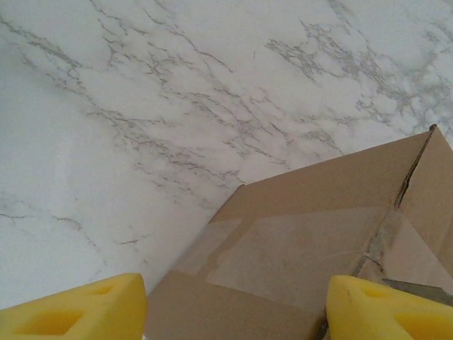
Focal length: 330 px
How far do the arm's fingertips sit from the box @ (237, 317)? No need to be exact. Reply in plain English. Close to 33 millimeters.
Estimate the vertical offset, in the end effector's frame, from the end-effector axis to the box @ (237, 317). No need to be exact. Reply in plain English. Move the gripper 30 millimeters down.
